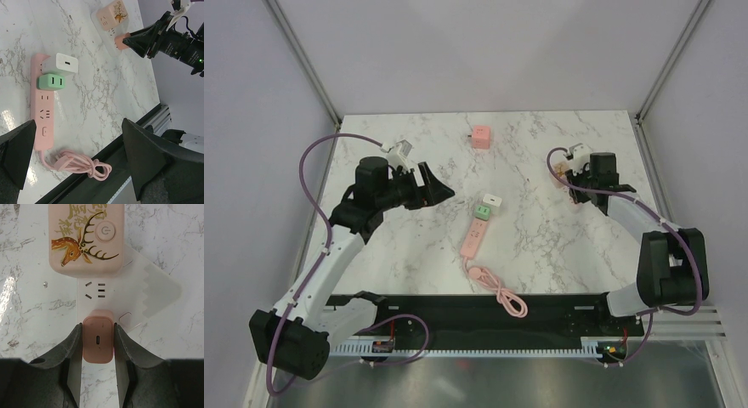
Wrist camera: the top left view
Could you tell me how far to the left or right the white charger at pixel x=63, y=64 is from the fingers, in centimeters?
I'd say 3.1 cm to the left.
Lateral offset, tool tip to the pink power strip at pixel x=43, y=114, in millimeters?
I'd say 74 mm to the left.
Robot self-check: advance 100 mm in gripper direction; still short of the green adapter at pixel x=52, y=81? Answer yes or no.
yes
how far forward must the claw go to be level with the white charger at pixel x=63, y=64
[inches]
7.0 in more.
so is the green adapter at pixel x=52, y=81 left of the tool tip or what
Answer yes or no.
yes
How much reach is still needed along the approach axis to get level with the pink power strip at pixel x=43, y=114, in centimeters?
Roughly 12.1 cm ahead of the tips.
